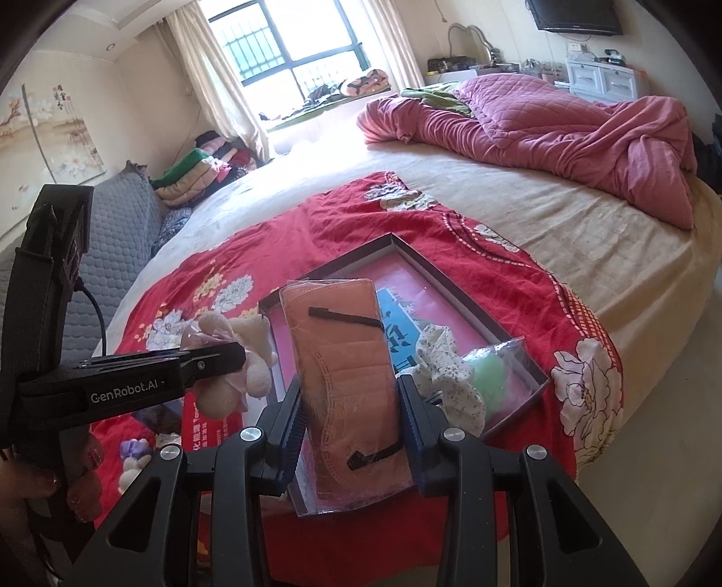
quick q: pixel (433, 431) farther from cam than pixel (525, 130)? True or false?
False
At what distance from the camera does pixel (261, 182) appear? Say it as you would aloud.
One hundred twenty-one centimetres
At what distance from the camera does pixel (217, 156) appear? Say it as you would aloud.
One hundred eighty-eight centimetres
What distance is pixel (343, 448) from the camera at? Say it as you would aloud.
Ten centimetres
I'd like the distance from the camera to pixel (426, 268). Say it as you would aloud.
Thirty-four centimetres
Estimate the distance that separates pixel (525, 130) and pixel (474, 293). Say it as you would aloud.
Fifty-one centimetres
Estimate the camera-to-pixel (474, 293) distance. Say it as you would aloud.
Thirty-one centimetres
